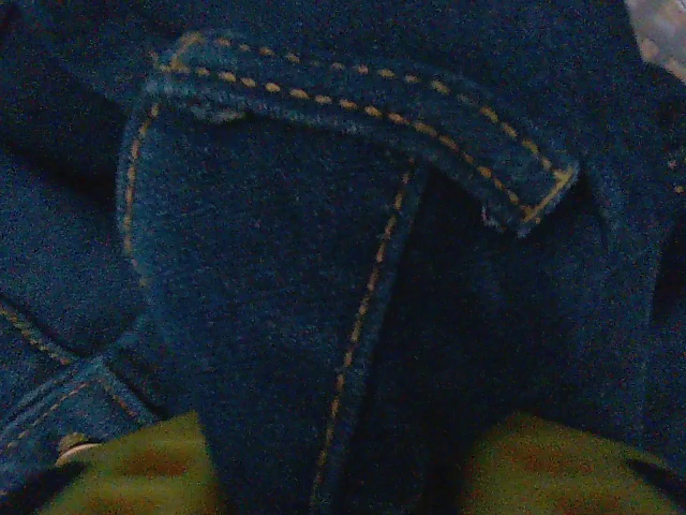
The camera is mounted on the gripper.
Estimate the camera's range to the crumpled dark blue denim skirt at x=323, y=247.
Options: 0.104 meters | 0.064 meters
0.064 meters
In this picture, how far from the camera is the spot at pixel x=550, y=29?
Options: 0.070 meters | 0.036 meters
0.070 meters
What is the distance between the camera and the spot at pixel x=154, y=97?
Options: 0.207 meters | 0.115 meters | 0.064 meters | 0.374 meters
0.064 meters
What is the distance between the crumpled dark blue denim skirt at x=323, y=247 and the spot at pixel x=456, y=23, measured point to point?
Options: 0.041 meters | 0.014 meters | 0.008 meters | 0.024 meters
0.041 meters
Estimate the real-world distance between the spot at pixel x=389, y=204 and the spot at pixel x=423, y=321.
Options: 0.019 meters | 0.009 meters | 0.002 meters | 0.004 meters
0.019 meters
